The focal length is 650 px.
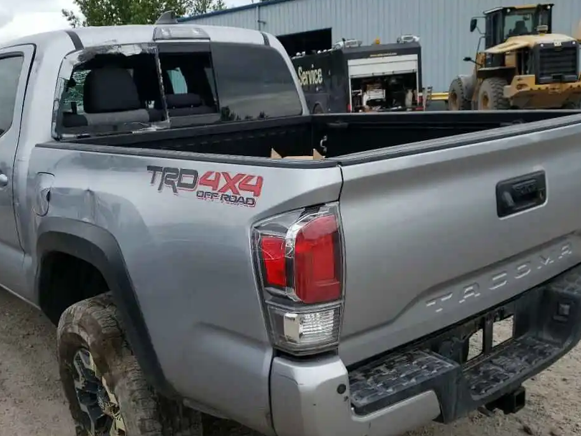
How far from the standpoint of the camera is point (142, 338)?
238cm

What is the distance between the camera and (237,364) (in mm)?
2082

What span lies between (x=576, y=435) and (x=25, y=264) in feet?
9.52

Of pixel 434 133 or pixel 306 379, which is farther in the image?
pixel 434 133

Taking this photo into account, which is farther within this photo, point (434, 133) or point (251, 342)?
point (434, 133)

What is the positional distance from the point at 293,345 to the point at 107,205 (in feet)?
3.41

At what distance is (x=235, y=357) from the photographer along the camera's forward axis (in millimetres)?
2088

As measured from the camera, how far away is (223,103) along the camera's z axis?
4.09 m

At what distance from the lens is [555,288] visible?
9.30 ft

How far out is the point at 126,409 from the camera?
101 inches

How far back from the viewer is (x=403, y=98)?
670 inches

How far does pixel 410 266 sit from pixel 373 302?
19 centimetres

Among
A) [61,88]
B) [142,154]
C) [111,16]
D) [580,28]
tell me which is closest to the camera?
[142,154]

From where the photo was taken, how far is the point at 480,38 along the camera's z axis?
17.4m

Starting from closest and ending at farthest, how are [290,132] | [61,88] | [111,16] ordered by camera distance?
[61,88] → [290,132] → [111,16]

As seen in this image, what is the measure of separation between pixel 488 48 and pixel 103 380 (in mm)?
16425

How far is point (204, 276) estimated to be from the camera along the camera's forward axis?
2.11m

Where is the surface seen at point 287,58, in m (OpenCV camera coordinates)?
(-0.02, -1.10, 4.49)

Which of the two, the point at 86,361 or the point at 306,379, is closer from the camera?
the point at 306,379

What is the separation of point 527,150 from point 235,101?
2.10m

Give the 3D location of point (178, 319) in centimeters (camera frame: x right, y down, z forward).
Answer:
(-39, 36, 224)

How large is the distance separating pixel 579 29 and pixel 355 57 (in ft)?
17.6

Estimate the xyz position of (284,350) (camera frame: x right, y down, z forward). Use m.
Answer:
(-0.02, 0.41, 1.97)
